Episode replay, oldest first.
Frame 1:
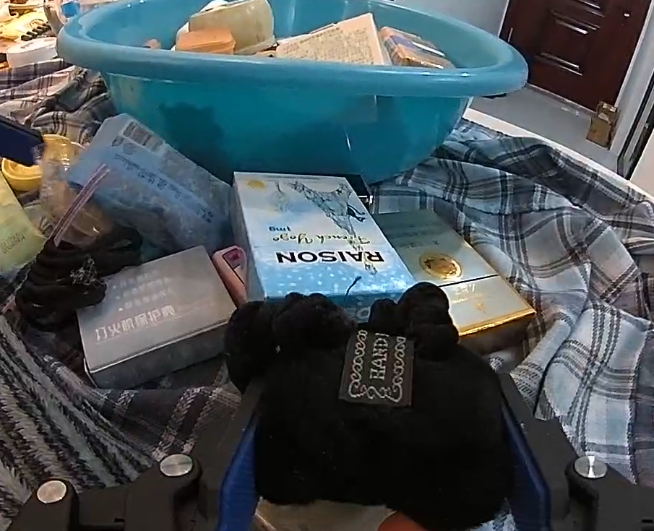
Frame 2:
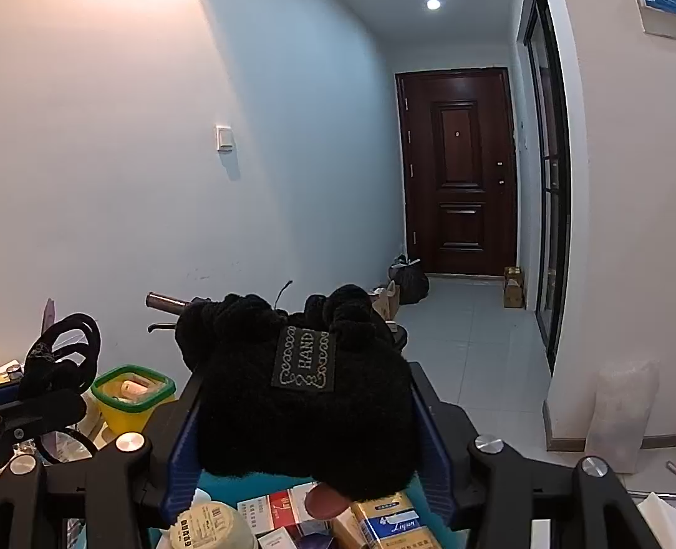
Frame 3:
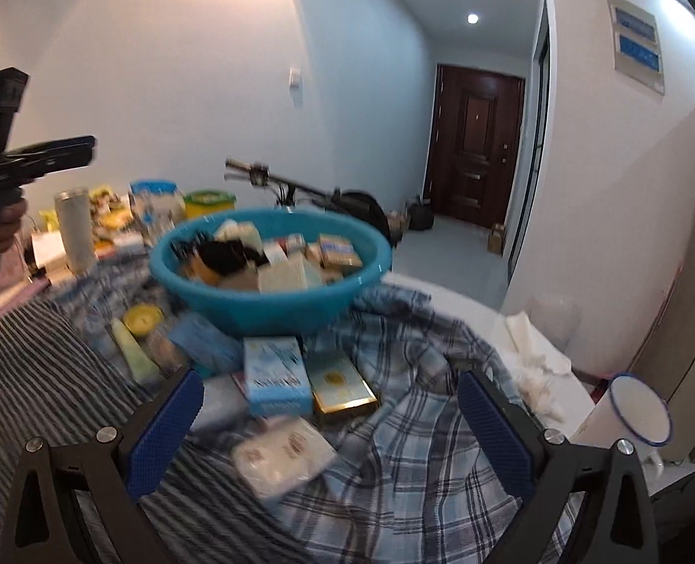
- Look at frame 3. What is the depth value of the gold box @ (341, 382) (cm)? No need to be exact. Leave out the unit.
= 29
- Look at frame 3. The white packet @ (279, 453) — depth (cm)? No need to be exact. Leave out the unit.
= 21
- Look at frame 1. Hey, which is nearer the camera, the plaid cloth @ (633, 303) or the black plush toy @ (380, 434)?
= black plush toy
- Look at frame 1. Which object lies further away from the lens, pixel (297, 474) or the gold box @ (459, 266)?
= gold box @ (459, 266)
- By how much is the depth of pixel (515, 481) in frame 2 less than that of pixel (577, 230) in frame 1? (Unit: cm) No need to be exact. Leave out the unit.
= 16
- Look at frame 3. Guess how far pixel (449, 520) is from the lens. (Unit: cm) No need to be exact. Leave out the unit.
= 18
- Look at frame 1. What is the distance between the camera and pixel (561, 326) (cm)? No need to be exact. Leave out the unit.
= 17
